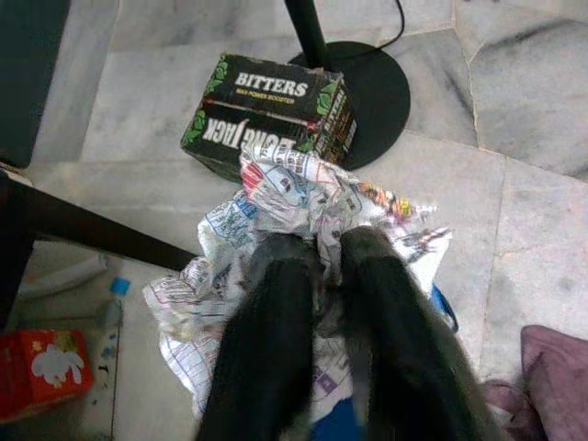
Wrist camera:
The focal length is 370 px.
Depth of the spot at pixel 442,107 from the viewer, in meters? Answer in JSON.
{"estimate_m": 0.662}
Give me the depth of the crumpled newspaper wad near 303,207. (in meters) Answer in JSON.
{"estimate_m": 0.090}
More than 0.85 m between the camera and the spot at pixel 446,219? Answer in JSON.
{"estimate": false}
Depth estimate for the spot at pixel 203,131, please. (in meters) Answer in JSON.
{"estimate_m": 0.589}
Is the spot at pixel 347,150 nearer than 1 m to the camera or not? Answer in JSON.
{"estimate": true}
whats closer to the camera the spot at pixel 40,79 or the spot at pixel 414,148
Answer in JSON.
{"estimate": "spot at pixel 414,148"}
